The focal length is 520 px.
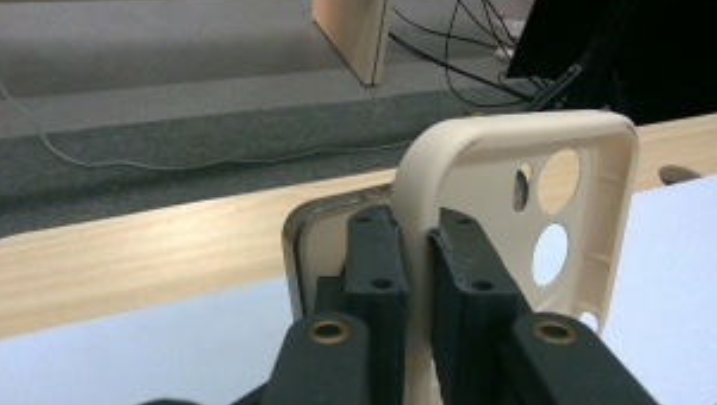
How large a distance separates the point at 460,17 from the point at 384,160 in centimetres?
106.7

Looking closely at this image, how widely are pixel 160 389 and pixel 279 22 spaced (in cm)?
205.1

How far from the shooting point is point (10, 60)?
1.710 metres

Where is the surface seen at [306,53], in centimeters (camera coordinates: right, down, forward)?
(-19.4, -55.2, 193.5)

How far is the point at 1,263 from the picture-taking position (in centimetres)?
32.1

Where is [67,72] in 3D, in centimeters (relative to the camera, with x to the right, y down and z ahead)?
(-94.0, -42.0, 168.8)

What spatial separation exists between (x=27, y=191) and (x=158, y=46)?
80.1 cm

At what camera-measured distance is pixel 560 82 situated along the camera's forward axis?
145.8cm

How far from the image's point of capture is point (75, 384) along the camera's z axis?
246 millimetres

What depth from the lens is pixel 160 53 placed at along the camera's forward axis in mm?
1839

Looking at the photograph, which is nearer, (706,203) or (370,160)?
(706,203)

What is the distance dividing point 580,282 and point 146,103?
5.312 ft

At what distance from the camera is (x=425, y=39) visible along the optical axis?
6.977ft

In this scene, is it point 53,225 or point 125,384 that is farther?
point 53,225

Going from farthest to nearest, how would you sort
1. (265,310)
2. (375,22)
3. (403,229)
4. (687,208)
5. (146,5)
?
(146,5) → (375,22) → (687,208) → (265,310) → (403,229)

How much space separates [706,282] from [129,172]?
4.379 feet

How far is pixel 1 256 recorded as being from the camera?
0.325m

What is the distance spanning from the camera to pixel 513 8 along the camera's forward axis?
2.058 m

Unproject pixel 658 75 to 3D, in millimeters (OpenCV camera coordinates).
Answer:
(770, -327, 1314)

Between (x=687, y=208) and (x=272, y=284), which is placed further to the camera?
(x=687, y=208)

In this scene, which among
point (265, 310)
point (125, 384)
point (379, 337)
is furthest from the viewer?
point (265, 310)

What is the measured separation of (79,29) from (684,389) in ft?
7.040

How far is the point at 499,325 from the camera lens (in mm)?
78
